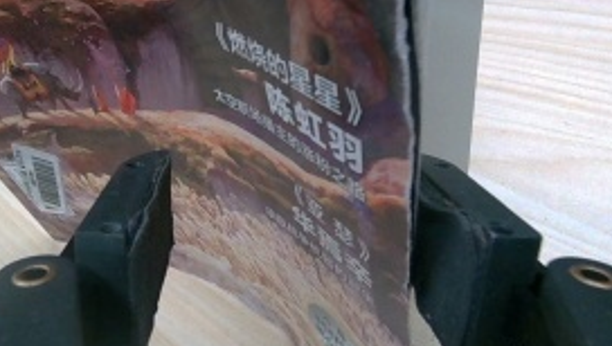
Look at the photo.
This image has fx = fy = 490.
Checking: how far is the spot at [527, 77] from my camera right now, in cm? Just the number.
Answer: 25.7
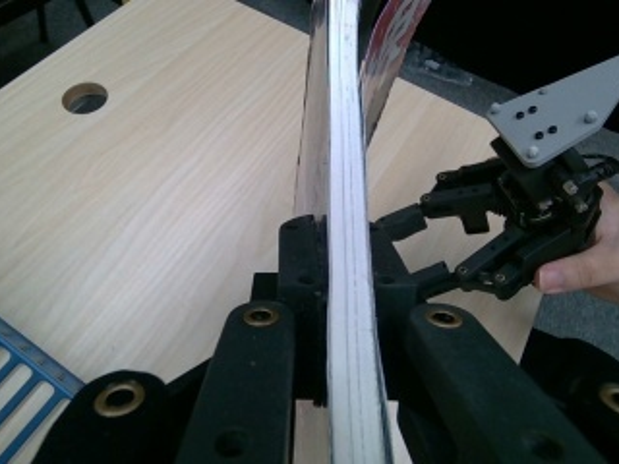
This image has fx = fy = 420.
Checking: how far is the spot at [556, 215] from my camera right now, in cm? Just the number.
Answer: 26.1
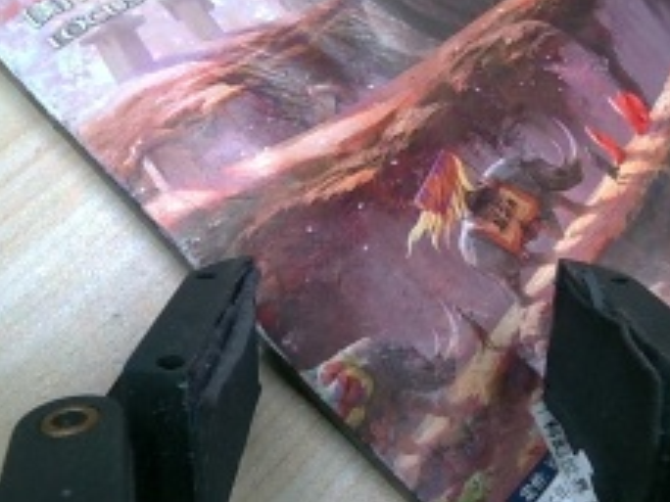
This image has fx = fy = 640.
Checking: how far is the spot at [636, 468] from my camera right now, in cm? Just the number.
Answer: 7.1
